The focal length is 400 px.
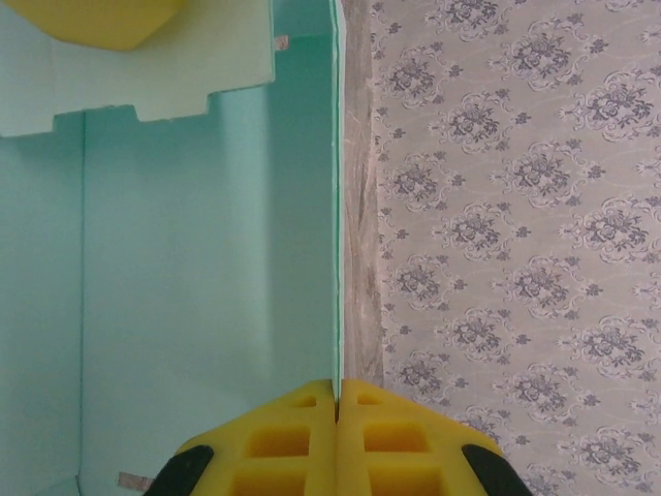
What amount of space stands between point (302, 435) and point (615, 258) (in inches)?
16.61

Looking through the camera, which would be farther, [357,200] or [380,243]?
[380,243]

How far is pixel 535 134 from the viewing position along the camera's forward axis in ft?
1.319

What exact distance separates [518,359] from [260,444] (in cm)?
43.1

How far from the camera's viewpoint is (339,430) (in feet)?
0.225

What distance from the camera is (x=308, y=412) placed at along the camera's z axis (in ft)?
0.246

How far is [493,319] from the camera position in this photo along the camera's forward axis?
442mm

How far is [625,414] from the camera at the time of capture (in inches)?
15.69

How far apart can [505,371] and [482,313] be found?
0.068 metres

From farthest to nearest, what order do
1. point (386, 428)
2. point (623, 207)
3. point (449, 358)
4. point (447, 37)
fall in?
1. point (449, 358)
2. point (447, 37)
3. point (623, 207)
4. point (386, 428)

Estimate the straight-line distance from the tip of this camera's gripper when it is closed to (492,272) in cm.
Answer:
38.4

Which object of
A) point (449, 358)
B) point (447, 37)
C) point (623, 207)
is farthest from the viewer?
point (449, 358)

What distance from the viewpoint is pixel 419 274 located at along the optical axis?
0.470 metres

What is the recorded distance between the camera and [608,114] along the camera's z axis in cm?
37.4

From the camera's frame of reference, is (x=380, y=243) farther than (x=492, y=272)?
Yes

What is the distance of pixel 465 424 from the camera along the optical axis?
1.537 ft

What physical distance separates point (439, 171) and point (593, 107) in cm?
15.3

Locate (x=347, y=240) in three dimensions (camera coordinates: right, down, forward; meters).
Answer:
(0.014, -0.007, 0.367)

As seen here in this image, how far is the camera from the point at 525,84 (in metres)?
0.400

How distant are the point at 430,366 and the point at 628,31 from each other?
0.386 meters

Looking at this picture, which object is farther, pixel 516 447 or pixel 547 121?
pixel 516 447

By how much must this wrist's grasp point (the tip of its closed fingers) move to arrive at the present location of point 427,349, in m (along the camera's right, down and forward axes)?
(0.112, 0.085, 0.384)

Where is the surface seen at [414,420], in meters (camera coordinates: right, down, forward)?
(0.015, 0.031, 0.073)

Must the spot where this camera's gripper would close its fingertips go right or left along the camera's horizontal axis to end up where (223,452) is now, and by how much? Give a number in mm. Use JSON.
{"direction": "left", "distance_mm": 19}

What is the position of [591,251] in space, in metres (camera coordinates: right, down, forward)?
(0.256, 0.003, 0.395)

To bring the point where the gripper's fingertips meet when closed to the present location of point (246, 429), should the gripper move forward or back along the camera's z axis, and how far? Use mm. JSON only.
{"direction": "back", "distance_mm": 22}

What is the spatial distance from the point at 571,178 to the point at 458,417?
293 millimetres
